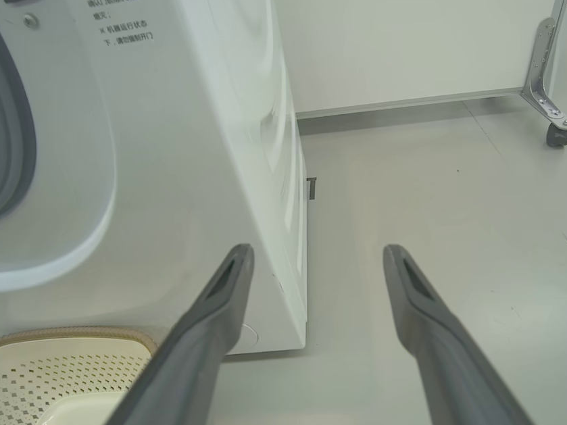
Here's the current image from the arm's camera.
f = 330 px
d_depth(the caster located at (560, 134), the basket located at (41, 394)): 20.1 cm
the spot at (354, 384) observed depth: 39.1 cm
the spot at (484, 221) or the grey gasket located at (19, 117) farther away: The spot at (484, 221)
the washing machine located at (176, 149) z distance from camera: 22.1 cm
